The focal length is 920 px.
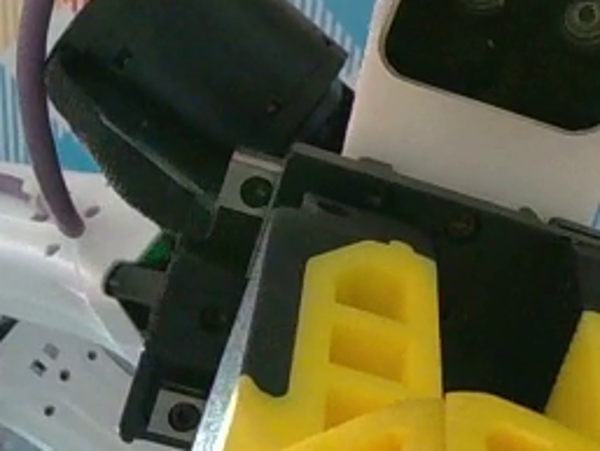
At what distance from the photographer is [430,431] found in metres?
0.08

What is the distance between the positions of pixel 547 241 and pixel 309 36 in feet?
0.34

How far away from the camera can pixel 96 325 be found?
0.35 m

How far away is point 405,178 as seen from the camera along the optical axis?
0.15 metres

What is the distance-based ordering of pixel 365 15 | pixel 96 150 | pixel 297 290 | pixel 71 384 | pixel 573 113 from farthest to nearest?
1. pixel 365 15
2. pixel 71 384
3. pixel 96 150
4. pixel 573 113
5. pixel 297 290

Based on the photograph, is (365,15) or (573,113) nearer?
(573,113)

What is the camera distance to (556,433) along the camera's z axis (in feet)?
0.27

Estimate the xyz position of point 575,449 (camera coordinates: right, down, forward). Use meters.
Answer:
(0.023, 0.019, 0.078)

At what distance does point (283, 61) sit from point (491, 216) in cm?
9.2

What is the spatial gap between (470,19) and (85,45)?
10.8 centimetres

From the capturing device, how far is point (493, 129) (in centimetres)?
15.5

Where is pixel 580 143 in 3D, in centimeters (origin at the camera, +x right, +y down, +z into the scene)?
(4.8, -1.4, 15.3)

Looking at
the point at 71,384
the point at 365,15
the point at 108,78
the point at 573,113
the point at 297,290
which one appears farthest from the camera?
the point at 365,15

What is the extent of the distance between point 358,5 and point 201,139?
0.50 metres

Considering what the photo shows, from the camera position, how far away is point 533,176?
0.16 metres

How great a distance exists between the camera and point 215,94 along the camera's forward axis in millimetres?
222

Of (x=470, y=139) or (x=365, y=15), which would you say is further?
(x=365, y=15)

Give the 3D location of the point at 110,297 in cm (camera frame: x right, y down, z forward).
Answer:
(-6.2, 2.3, 32.3)

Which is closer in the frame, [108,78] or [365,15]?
[108,78]

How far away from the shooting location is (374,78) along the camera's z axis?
154 millimetres

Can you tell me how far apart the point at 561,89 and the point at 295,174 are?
1.82 inches

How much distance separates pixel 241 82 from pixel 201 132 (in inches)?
0.59

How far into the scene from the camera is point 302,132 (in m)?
0.23
